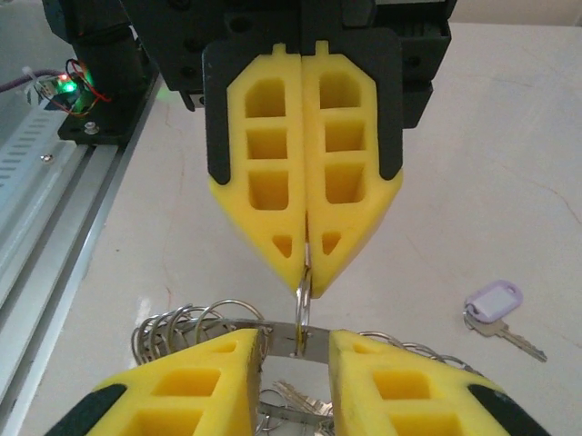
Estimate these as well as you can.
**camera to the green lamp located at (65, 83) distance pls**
Approx. 38.9 cm

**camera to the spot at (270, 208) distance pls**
Approx. 10.6 cm

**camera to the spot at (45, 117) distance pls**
Approx. 38.2 cm

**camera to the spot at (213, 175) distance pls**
Approx. 9.3 cm

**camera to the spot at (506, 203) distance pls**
Approx. 32.7 cm

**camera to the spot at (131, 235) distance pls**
Approx. 28.5 cm

